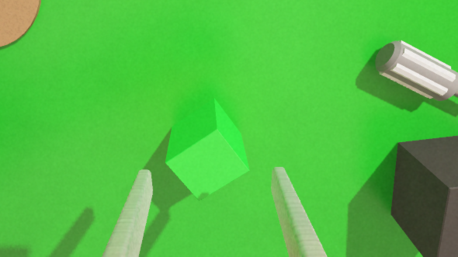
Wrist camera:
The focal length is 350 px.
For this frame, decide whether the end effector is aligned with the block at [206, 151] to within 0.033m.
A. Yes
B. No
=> A. Yes
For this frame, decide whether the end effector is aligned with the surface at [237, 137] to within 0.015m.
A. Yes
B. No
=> B. No
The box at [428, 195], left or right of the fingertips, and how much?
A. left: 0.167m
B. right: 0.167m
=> B. right: 0.167m
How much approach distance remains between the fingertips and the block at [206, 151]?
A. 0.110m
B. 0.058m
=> B. 0.058m
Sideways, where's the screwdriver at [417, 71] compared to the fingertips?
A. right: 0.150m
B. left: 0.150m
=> A. right: 0.150m
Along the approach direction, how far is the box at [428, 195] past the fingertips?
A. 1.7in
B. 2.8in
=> B. 2.8in
